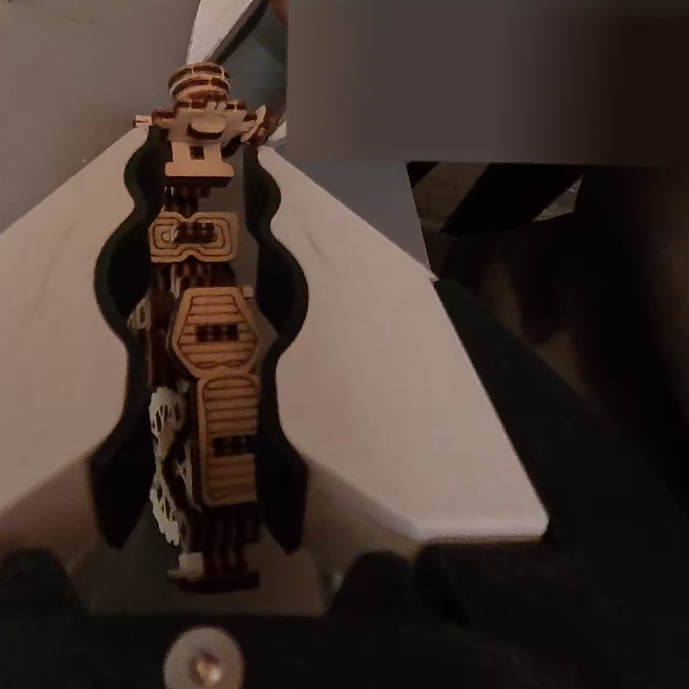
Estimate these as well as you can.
For pixel (x=363, y=624) versus the long laser-cut wooden model at (x=204, y=346), closer to the camera is pixel (x=363, y=624).
The camera sees pixel (x=16, y=424) at a depth of 71 mm.
Pixel (x=73, y=17) lies at roughly 215 mm from the camera.
The camera's distance to pixel (x=288, y=209) comes out to 107 mm.
Pixel (x=128, y=480) has a depth from the camera of 72 mm.
From where the picture was taken, pixel (x=569, y=331) is about 258 mm away.
Relative to the camera, pixel (x=435, y=465) sits at a depth of 76 mm.
